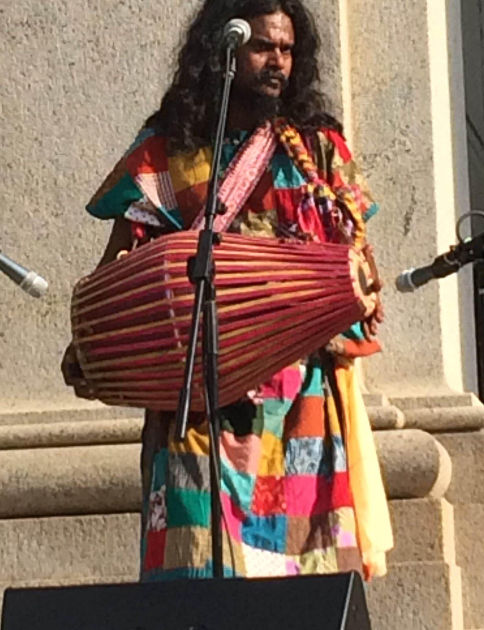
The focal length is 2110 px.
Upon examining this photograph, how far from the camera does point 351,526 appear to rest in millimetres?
4943

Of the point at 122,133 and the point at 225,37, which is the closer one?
the point at 225,37

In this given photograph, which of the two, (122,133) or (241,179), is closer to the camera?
(241,179)

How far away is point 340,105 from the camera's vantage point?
268 inches

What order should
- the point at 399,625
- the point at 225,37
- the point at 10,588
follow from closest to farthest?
the point at 10,588 < the point at 225,37 < the point at 399,625

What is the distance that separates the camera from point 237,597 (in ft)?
12.4

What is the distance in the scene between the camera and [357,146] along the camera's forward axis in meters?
6.90

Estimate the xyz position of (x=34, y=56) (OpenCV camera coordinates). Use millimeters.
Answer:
(-692, -862, 7041)

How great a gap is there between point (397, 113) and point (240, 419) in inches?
87.8

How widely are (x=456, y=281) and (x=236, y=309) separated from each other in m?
2.48

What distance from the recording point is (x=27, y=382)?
682 centimetres

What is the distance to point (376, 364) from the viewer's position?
6716 mm

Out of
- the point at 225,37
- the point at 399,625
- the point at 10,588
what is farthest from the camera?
the point at 399,625

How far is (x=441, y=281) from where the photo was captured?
684cm

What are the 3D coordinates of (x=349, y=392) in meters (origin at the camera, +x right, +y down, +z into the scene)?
(0.26, 0.19, 5.08)

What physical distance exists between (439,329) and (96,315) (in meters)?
2.02

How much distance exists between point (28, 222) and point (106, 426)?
764 mm

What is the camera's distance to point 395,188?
684 cm

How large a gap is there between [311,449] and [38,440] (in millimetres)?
1882

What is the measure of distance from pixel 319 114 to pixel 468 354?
2259 millimetres

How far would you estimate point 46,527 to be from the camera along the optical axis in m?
6.50

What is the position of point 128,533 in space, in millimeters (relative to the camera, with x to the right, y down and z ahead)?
(-346, 665, 6430)

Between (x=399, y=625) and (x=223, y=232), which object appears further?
(x=399, y=625)
